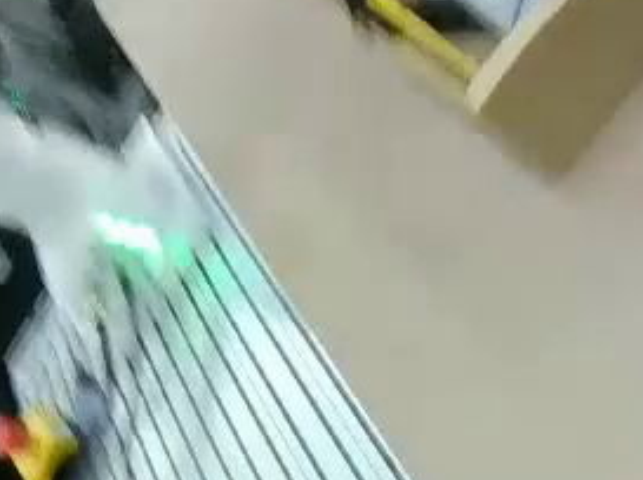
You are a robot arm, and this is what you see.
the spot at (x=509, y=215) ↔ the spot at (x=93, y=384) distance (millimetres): 645
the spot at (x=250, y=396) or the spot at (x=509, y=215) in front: spot at (x=509, y=215)
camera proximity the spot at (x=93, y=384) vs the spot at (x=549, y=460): spot at (x=549, y=460)
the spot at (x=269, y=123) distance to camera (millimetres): 655
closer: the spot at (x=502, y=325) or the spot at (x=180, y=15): spot at (x=502, y=325)
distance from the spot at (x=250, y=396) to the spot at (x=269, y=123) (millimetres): 267
